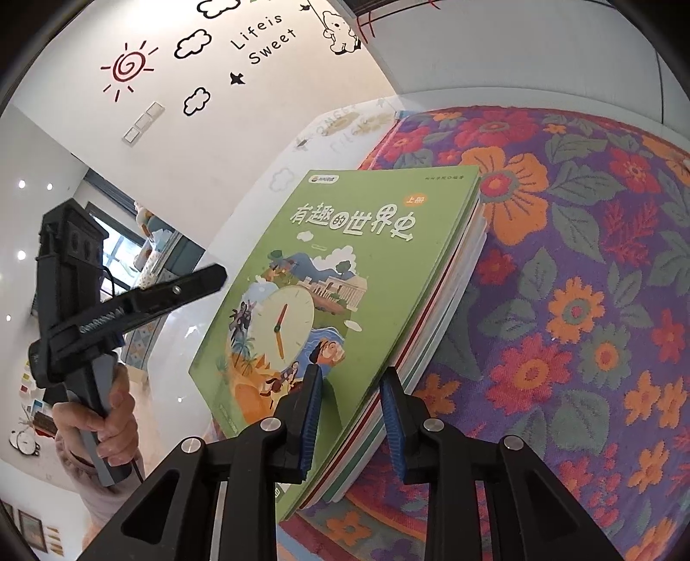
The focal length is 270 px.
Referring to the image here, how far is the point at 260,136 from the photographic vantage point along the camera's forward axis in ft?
3.936

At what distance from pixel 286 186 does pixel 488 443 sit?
0.466 m

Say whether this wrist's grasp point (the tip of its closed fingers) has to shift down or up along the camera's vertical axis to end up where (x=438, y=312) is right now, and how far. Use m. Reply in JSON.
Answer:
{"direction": "up", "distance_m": 0.033}

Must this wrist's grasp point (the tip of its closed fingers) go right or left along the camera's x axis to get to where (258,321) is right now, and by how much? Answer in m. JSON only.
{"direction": "left", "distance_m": 0.060}

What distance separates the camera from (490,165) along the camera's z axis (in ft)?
0.619

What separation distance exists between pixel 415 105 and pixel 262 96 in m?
1.285

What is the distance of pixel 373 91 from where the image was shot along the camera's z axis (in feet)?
4.942

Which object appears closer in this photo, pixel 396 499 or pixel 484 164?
pixel 396 499

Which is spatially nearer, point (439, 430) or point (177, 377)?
point (439, 430)

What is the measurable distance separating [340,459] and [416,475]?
0.060 meters

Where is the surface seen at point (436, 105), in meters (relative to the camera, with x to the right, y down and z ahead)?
(0.134, -0.303, 0.301)

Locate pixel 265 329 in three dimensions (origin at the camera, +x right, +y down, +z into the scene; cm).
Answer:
(-5.2, 1.5, 16.3)

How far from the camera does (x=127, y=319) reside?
0.110m

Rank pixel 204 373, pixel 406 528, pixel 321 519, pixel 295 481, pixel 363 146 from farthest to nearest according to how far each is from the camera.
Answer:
1. pixel 363 146
2. pixel 204 373
3. pixel 321 519
4. pixel 406 528
5. pixel 295 481

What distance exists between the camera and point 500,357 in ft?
0.431

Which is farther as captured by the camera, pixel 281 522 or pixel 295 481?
pixel 281 522

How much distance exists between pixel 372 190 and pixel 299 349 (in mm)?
110

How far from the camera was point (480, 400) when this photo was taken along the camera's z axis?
128 mm

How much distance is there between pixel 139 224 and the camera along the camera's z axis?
1313 millimetres

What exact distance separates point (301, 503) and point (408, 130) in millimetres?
382

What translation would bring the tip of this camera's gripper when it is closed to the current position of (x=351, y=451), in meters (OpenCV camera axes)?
(0.001, 0.034, -0.014)

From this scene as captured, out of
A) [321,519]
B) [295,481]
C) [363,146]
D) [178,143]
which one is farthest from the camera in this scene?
[178,143]

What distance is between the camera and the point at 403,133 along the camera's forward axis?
284 millimetres

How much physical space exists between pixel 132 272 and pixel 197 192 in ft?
9.315

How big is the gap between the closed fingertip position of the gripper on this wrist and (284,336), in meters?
0.046

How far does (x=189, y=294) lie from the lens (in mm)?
154

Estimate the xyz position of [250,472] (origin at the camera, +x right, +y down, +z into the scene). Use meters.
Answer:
(-0.024, 0.042, 0.054)
